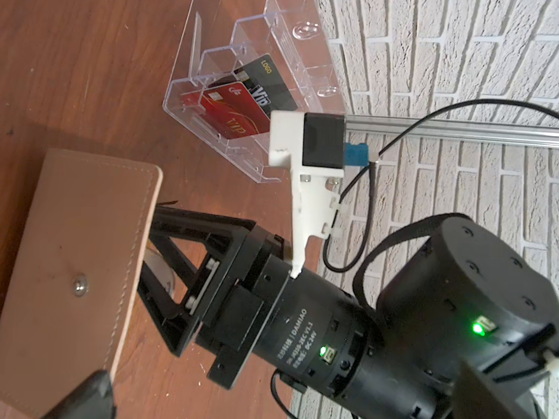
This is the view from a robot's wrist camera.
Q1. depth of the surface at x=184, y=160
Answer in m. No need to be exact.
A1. 0.30m

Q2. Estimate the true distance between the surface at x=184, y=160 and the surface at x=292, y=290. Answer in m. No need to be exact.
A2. 0.16m

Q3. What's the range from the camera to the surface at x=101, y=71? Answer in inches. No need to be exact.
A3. 8in

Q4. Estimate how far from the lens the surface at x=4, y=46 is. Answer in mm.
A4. 160mm

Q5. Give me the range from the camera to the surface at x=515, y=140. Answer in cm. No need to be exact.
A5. 80cm

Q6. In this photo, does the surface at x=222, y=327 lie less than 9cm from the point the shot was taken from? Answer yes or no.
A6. No

